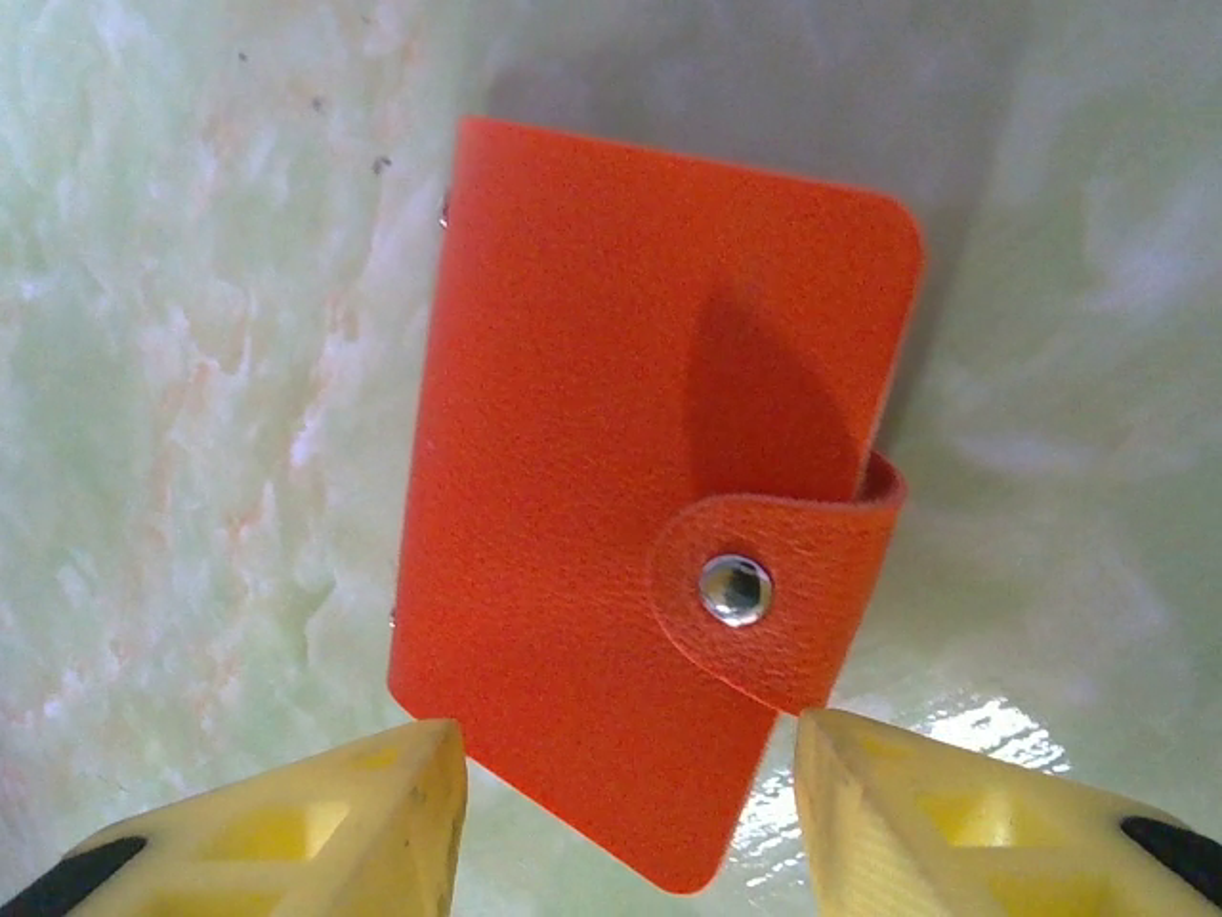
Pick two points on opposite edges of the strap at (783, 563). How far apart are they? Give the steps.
Actual size ~ 2.7 cm
Opposite edges: (674, 517), (868, 599)
Apparent size = sqrt((868 - 674)**2 + (599 - 517)**2) = 211 px
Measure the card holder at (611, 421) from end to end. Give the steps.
Actual size ~ 10.1 cm
Opposite edges: (604, 846), (702, 161)
Apparent size = sqrt((702 - 604)**2 + (846 - 161)**2) = 692 px
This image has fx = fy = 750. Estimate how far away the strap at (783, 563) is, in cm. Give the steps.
Distance from the camera = focal length * actual size / apparent size = 750 * 2.7 / 211 = 9.6 cm
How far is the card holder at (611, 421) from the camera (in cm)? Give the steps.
Distance from the camera = focal length * actual size / apparent size = 750 * 10.1 / 692 = 10.9 cm
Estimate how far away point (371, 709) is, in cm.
16.9
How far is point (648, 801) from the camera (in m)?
0.111
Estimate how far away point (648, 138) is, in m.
0.111
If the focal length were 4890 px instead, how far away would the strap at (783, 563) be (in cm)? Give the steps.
Distance from the camera = focal length * actual size / apparent size = 4890 * 2.7 / 211 = 62.6 cm
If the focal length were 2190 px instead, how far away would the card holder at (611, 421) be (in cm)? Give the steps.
Distance from the camera = focal length * actual size / apparent size = 2190 * 10.1 / 692 = 32.0 cm
